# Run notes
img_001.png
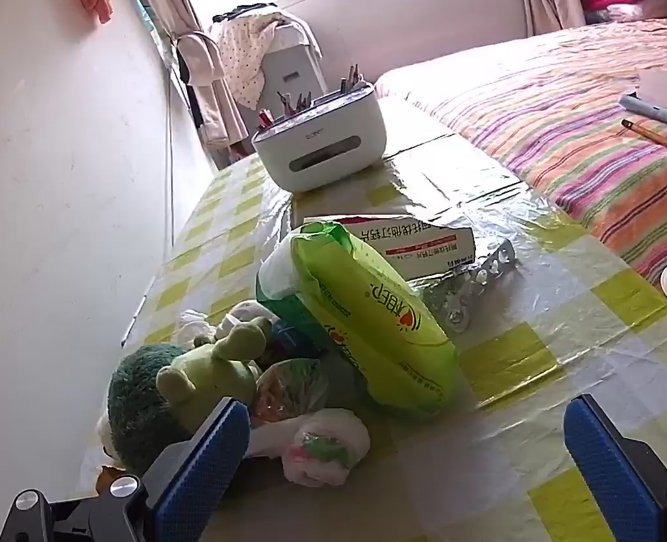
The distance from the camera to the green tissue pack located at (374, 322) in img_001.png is 21 centimetres.
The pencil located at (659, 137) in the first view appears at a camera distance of 35 centimetres.
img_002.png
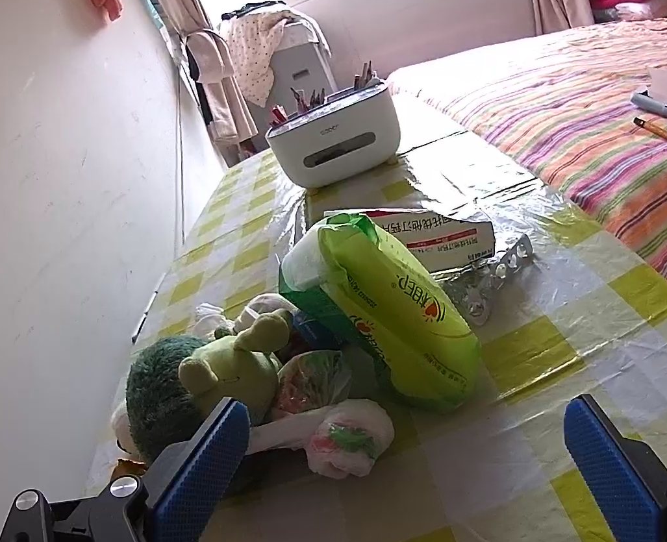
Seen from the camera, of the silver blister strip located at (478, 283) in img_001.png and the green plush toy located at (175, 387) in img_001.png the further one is the silver blister strip.
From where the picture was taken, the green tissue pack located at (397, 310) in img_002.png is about 21 centimetres away.
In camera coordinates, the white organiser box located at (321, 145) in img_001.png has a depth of 57 centimetres.
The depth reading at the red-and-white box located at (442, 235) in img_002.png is 29 centimetres.
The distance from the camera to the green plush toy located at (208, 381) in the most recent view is 21 centimetres.
